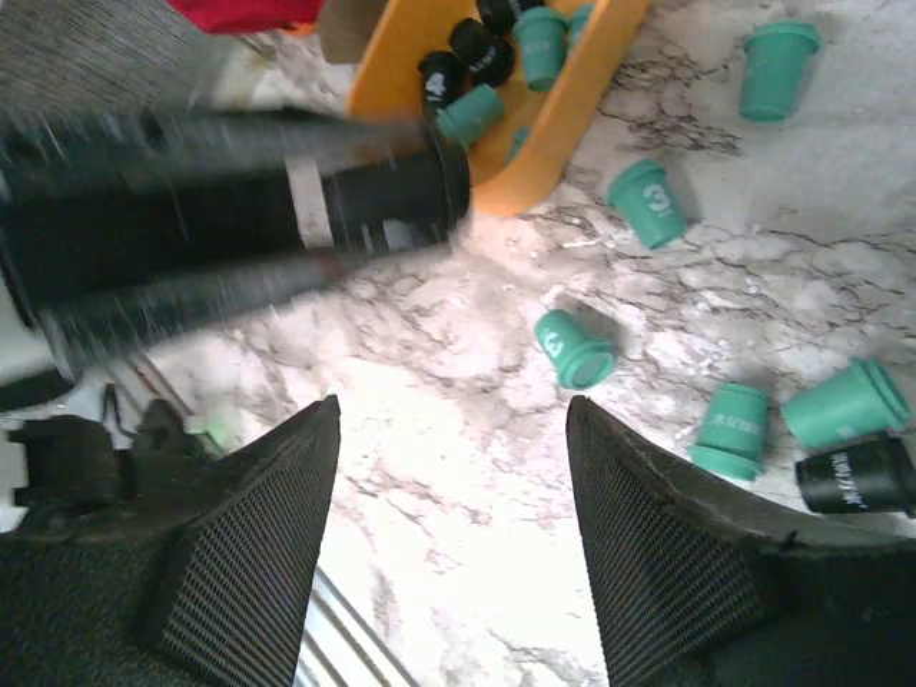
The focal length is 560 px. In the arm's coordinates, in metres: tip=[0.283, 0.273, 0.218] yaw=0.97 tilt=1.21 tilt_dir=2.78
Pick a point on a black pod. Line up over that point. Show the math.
Black pod: at (488, 56)
Where the gripper would land: (647, 458)
Error right in the image ≈ -0.071 m
Error up in the image ≈ 0.269 m
Image right, in the arm's axes = (cos(yaw), sin(yaw)) = (cos(0.97), sin(0.97)) = (0.565, 0.825)
Image up, in the arm's axes = (-sin(yaw), cos(yaw)) = (-0.825, 0.565)
Move = error right · image right + error up · image up = -0.071 · (0.565, 0.825) + 0.269 · (-0.825, 0.565) = (-0.262, 0.093) m
Goal = tip + move = (0.283, 0.273) + (-0.262, 0.093) = (0.021, 0.366) m
Length of the move = √((-0.262)² + 0.093²) = 0.278 m
Lined up before moving (within 0.02 m)? 0.278 ≥ 0.02, so no
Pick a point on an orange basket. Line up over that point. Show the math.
Orange basket: at (415, 27)
Where the gripper would land: (647, 458)
Error right in the image ≈ -0.120 m
Error up in the image ≈ 0.304 m
Image right, in the arm's axes = (cos(yaw), sin(yaw)) = (cos(0.97), sin(0.97)) = (0.565, 0.825)
Image up, in the arm's axes = (-sin(yaw), cos(yaw)) = (-0.825, 0.565)
Move = error right · image right + error up · image up = -0.120 · (0.565, 0.825) + 0.304 · (-0.825, 0.565) = (-0.319, 0.073) m
Goal = tip + move = (0.283, 0.273) + (-0.319, 0.073) = (-0.036, 0.346) m
Length of the move = √((-0.319)² + 0.073²) = 0.327 m
Lined up before moving (within 0.02 m)? 0.327 ≥ 0.02, so no
